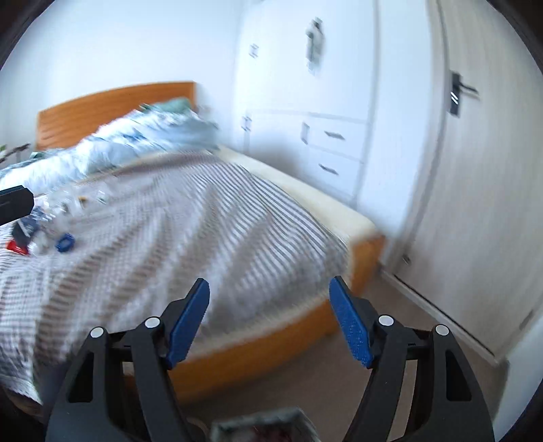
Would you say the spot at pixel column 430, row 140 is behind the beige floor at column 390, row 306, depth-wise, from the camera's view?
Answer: nope
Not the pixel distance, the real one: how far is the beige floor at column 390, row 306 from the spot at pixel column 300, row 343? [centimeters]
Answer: Straight line: 55.8 cm.
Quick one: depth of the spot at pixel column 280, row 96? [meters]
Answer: Roughly 1.345 m.
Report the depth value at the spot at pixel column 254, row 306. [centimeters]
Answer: Roughly 28.1 cm from the viewpoint.
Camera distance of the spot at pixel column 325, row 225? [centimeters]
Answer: Looks like 42.6 cm.
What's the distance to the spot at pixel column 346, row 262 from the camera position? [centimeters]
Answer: 38.9 cm.
